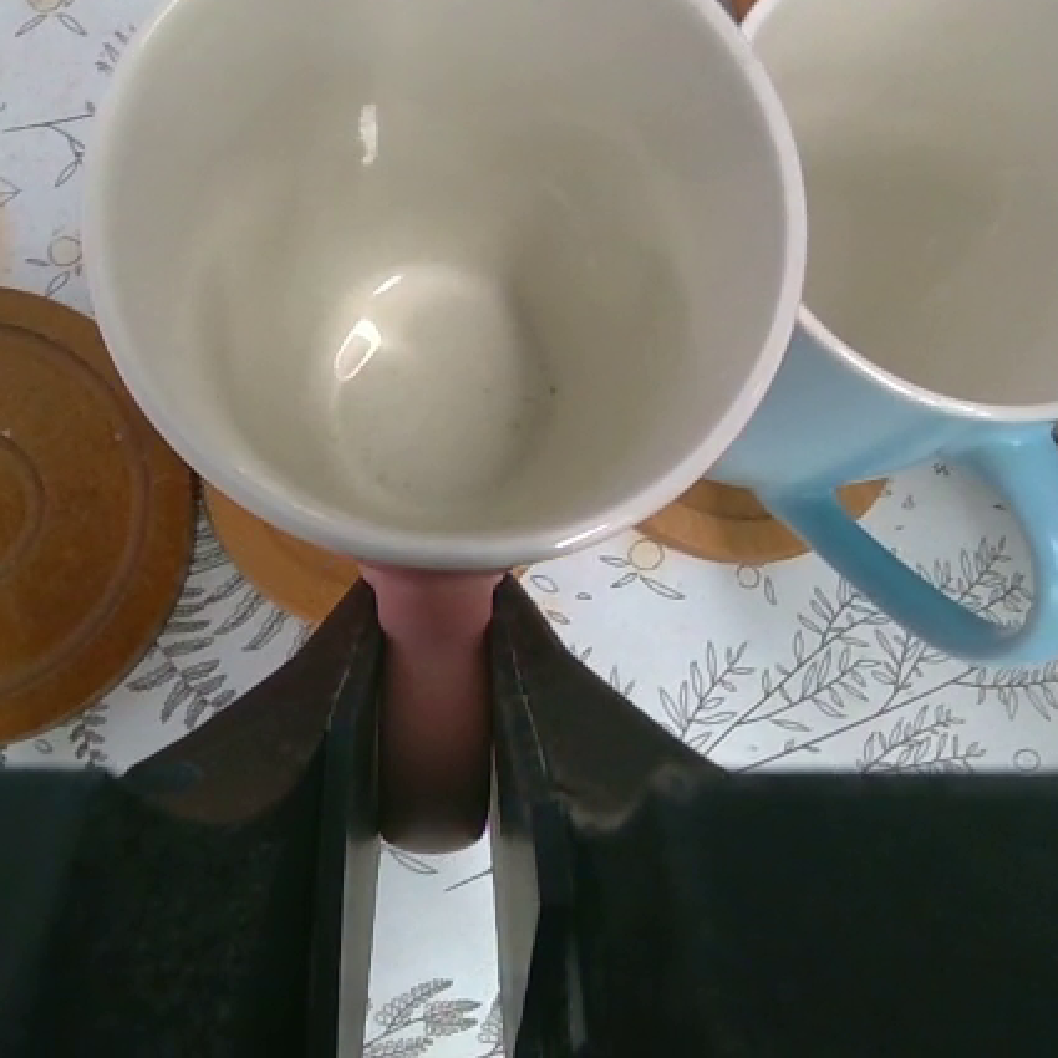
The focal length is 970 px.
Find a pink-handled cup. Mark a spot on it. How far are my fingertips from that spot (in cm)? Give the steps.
Where the fingertips would meet: pixel (434, 595), depth: about 14.9 cm
Pink-handled cup: pixel (441, 237), depth: about 16.0 cm
Forward = object depth - fingertip depth = 16.0 - 14.9 = 1.1 cm
Right of the fingertips: about 0.1 cm
Down from the fingertips: about -5.8 cm
Total distance = sqrt(forward^2 + right^2 + down^2) = sqrt(1.1^2 + 0.1^2 + (-5.8)^2) = 5.9 cm
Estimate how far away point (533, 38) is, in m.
0.128
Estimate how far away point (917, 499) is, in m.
0.250
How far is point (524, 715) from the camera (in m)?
0.091
